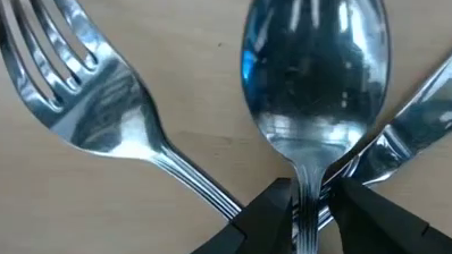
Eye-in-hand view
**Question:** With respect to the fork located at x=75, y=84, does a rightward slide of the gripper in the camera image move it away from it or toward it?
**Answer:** away from it

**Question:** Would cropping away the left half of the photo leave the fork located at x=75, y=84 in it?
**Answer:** no

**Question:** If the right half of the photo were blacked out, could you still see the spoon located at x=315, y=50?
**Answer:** no

